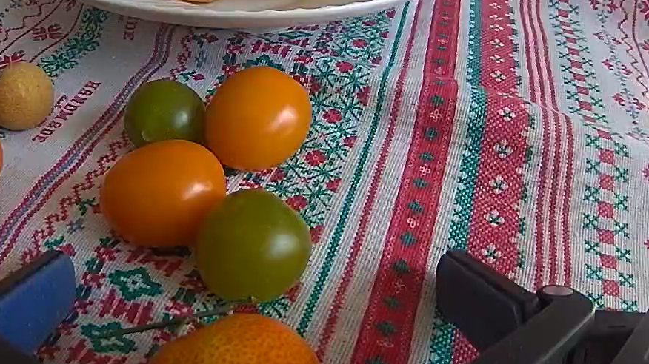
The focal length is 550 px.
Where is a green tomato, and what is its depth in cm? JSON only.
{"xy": [254, 243], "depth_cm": 13.4}
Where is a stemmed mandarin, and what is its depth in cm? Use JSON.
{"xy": [232, 362], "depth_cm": 9.6}
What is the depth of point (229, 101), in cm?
17.5
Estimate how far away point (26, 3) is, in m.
0.272
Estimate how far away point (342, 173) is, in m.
0.180
